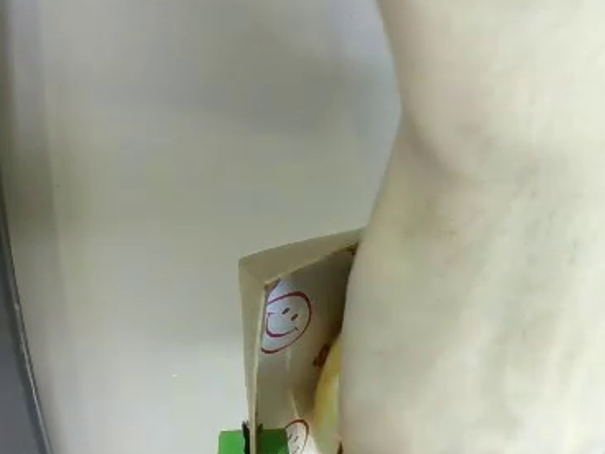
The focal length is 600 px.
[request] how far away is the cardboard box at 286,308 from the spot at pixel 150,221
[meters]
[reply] 0.19
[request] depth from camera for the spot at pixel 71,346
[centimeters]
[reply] 32
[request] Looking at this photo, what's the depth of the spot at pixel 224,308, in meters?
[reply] 0.33
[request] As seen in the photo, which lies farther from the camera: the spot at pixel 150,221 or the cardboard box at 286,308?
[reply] spot at pixel 150,221
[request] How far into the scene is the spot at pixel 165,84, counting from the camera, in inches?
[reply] 11
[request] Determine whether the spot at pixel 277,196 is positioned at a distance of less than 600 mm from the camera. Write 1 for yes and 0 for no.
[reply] 1
